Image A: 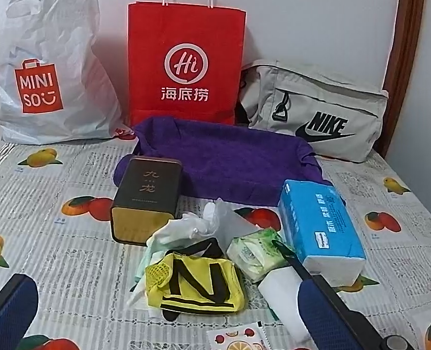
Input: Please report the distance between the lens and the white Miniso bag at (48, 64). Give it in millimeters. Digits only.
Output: 454
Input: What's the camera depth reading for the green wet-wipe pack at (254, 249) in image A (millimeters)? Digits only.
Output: 363
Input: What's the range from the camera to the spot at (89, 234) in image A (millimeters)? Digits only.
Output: 389
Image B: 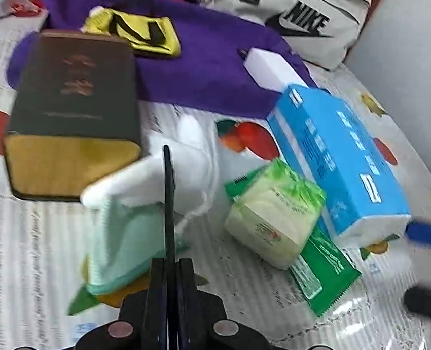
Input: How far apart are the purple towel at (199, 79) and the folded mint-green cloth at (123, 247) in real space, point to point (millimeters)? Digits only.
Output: 176
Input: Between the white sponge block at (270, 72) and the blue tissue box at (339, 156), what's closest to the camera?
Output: blue tissue box
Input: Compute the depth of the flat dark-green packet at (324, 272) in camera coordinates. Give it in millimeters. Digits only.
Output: 218
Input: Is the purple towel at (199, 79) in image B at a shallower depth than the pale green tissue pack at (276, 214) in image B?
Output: No.
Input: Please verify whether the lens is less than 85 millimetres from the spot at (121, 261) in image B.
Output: No.
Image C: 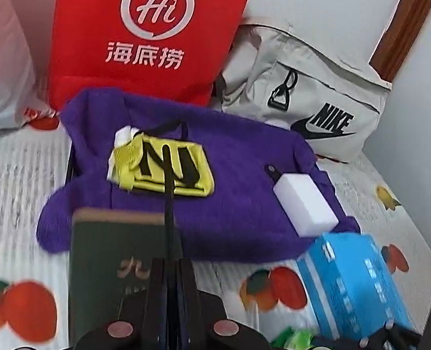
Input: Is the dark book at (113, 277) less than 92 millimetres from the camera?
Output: No.
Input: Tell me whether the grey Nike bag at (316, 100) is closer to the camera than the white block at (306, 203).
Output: No.
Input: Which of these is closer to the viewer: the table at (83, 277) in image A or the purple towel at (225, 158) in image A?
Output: table
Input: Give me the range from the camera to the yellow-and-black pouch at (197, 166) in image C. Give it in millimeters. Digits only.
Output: 339
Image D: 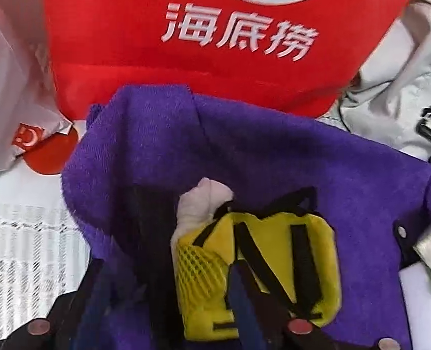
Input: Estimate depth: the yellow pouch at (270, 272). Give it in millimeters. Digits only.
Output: 179
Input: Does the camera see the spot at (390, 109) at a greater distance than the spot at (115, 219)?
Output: Yes.
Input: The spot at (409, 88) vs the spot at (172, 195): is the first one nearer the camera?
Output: No.
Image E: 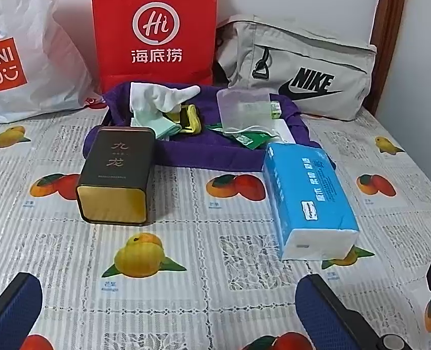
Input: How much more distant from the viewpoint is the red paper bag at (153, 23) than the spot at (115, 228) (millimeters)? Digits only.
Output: 162
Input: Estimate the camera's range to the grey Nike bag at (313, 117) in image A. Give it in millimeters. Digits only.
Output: 638
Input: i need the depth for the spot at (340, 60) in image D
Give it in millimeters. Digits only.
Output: 206
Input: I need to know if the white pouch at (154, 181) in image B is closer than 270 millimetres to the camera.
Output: Yes.
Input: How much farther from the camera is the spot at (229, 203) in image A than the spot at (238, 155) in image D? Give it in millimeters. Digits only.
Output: 261
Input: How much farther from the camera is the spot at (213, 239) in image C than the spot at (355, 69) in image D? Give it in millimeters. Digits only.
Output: 54
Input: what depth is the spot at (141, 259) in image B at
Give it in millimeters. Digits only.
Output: 176
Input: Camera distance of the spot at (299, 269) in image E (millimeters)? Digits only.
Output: 339
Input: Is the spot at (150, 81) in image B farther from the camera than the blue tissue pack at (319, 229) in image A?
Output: No.
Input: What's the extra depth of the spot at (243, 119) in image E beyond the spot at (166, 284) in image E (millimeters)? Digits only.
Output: 187
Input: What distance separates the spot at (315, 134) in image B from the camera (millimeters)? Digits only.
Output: 266
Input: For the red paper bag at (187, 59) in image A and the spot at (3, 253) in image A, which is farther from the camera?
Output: red paper bag at (187, 59) in image A
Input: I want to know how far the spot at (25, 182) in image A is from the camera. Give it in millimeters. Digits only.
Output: 459
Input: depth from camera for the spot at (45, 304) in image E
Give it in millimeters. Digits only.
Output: 258
